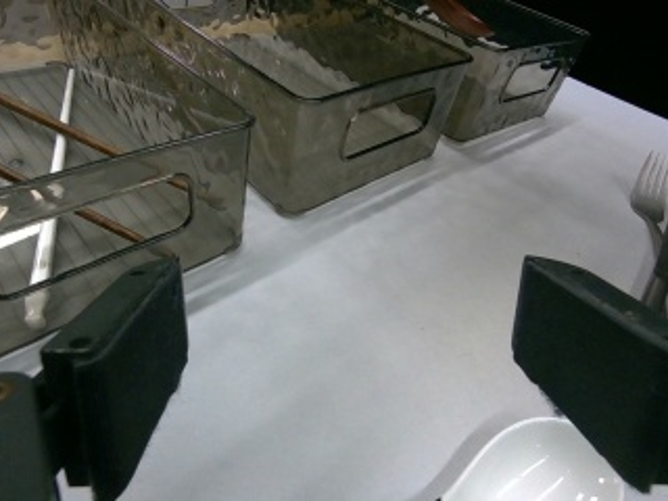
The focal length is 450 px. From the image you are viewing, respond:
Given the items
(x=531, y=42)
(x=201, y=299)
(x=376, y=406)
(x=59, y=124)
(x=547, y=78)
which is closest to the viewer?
(x=376, y=406)

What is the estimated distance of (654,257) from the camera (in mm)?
310

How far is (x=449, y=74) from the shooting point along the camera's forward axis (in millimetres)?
293

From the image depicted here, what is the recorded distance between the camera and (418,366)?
213 mm

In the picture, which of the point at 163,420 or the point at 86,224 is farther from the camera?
the point at 86,224

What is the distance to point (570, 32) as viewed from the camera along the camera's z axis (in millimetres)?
403

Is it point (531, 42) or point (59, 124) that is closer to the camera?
point (59, 124)

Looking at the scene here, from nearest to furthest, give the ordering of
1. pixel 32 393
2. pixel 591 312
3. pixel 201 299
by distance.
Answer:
pixel 32 393 < pixel 591 312 < pixel 201 299

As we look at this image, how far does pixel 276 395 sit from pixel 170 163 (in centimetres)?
10.4

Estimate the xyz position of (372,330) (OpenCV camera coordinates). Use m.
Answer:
(0.019, 0.039, 0.222)

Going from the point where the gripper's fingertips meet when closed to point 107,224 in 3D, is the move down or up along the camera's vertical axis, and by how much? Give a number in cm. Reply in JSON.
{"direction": "up", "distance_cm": 2.1}

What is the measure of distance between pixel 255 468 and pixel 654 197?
1.141ft

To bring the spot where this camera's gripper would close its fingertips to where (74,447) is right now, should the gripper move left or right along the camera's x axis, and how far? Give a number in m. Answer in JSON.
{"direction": "left", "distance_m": 0.042}

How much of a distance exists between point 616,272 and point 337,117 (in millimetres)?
202

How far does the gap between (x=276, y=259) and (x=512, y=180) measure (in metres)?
0.206

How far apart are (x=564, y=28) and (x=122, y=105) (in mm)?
377

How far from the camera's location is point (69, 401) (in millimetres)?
61

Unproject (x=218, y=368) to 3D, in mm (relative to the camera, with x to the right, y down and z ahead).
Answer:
(-50, 51, 192)

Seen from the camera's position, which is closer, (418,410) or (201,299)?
(418,410)

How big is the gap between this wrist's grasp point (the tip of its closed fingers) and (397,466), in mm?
101

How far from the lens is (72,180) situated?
0.495 feet

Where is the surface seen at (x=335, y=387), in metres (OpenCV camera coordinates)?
(0.000, 0.059, 0.197)

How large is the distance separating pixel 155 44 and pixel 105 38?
0.072m

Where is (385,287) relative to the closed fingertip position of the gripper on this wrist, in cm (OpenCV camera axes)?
(2.2, 1.2, 13.2)

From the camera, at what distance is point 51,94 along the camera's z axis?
1.053 feet

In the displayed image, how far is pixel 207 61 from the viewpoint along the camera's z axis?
261 millimetres

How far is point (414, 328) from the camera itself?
22.9cm
